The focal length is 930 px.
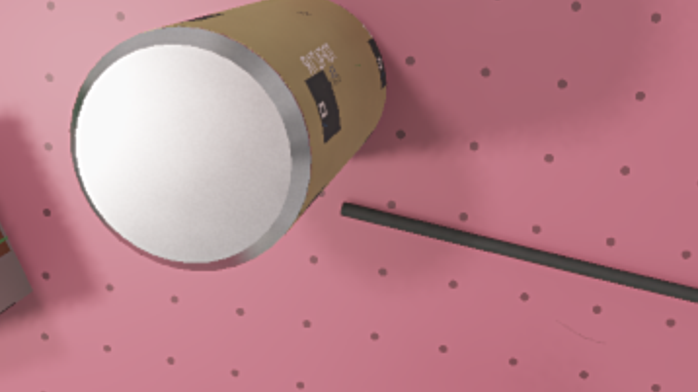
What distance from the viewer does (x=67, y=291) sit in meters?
0.41

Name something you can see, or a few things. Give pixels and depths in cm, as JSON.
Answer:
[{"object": "can", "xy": [225, 127], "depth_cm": 23.8}]

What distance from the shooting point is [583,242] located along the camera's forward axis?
0.35m

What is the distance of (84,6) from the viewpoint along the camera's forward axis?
0.37 meters

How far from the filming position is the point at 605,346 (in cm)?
36.2

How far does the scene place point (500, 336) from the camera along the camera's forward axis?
0.37 metres

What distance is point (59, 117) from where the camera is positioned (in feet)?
1.26

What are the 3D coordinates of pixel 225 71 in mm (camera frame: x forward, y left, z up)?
(234, 31, 31)

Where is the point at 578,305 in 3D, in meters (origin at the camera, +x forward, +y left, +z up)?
(0.359, -0.090, -0.043)

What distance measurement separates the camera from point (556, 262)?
1.150ft

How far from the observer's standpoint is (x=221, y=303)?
0.39 m
